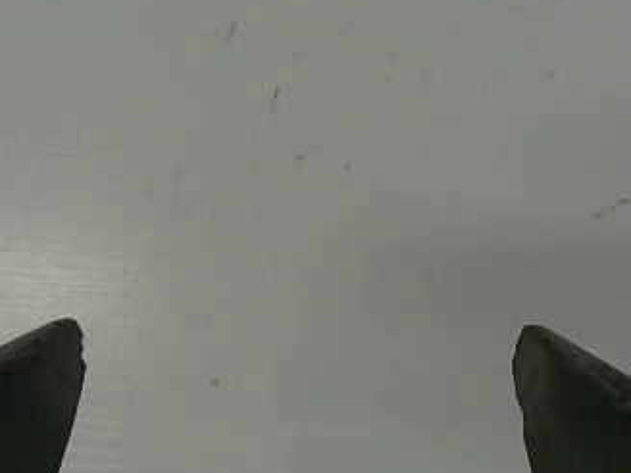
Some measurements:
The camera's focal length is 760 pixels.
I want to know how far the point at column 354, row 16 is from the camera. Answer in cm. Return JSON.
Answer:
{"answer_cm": 33.0}
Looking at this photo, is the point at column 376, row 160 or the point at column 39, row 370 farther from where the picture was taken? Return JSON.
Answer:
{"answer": "point at column 376, row 160"}
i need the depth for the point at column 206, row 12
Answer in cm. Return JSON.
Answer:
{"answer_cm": 33.0}
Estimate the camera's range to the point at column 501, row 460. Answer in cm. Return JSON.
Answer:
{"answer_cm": 29.2}
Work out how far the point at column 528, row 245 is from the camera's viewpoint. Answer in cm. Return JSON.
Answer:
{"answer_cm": 31.0}
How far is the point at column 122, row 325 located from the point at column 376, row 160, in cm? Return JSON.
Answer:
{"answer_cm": 12.3}
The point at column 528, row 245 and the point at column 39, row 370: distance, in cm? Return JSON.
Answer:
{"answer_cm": 22.7}
